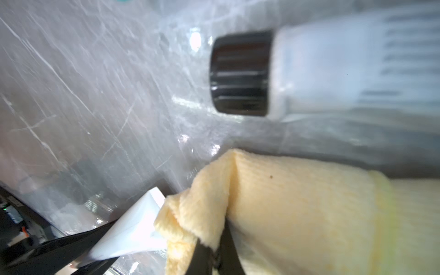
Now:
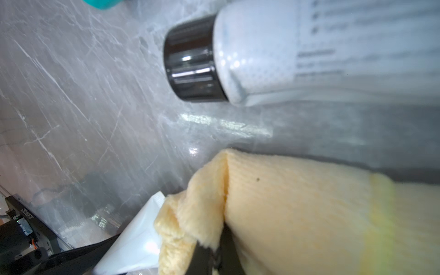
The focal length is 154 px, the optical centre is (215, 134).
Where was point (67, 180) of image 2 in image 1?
[64, 171]
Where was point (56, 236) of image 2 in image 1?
[50, 224]
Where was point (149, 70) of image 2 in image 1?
[169, 69]
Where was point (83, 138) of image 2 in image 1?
[85, 131]
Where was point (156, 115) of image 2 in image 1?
[173, 116]
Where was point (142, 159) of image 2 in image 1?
[154, 157]
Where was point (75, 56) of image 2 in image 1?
[78, 43]
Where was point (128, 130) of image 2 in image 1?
[139, 127]
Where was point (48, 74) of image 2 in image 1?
[43, 59]
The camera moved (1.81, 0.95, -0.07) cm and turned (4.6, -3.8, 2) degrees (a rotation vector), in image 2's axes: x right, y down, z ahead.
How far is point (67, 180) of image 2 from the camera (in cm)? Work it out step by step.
In image 1: (64, 171)
Lens distortion: small
With the camera's turn undone = (64, 171) rotated by (-4.6, 3.8, -2) degrees = (81, 187)
Disparity in x = 81 - 67 = 14 px
Pixels from centre = 81 - 215 = -134 px
Depth = (focal length * move right - pixels from centre * move ahead) / disparity = (154 * 1.81 - (-134) * (-0.07)) / 14 = (278.74 - 9.38) / 14 = 269.36 / 14 = 19.2 cm
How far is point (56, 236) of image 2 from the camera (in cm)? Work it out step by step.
In image 1: (50, 224)
Lens distortion: small, but non-square pixels can throw off triangulation
Depth ≈ 27.8 cm
